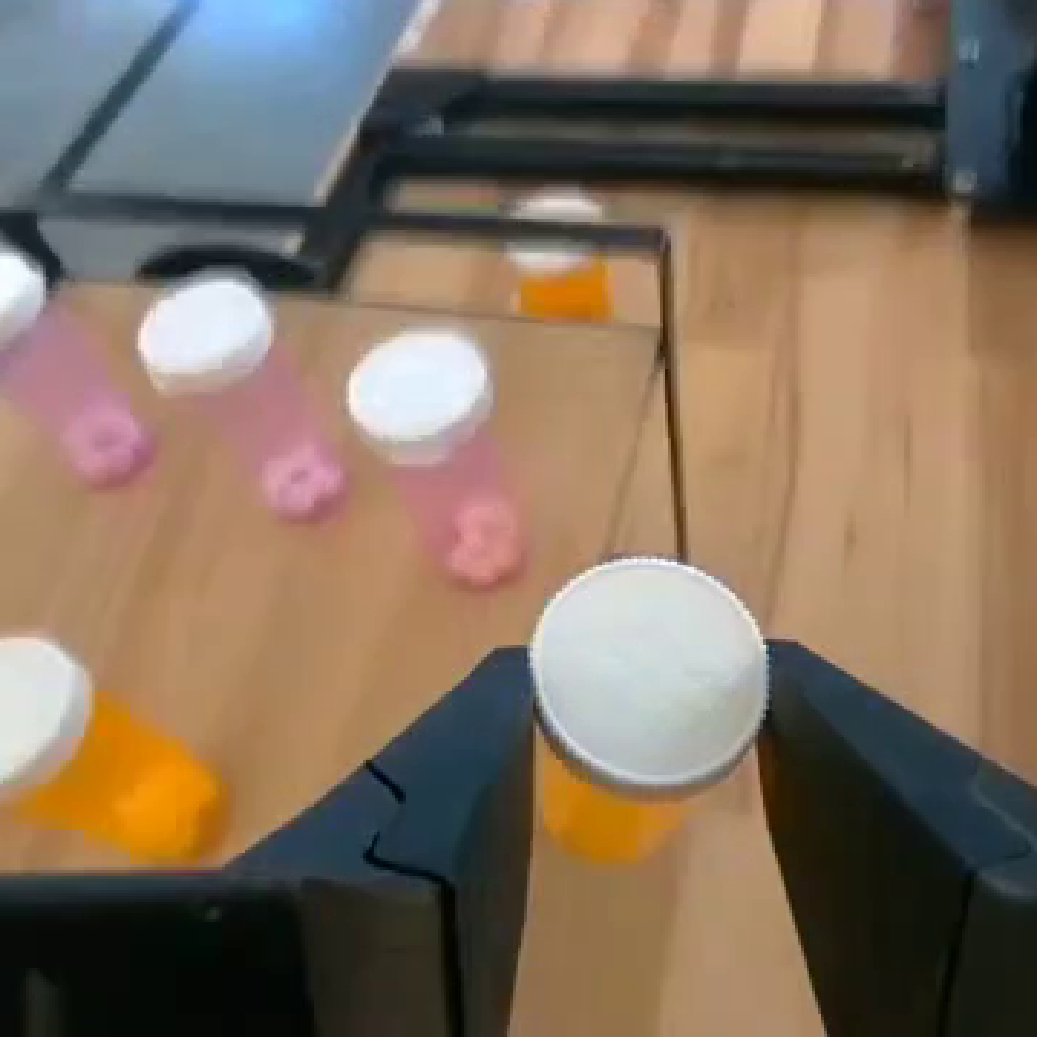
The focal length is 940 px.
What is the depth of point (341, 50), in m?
2.105
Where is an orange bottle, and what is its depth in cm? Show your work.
Pixel: (638, 707)
Edge pixels: (539, 715), (766, 704)
Apparent size = √((766 − 539)² + (715 − 704)²) = 227 px
Actual size ≈ 2.2 cm
Distance from the camera = focal length × actual size / apparent size = 940 × 2.2 / 227 = 9.1 cm
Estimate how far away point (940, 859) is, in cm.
6.2
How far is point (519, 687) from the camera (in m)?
0.092
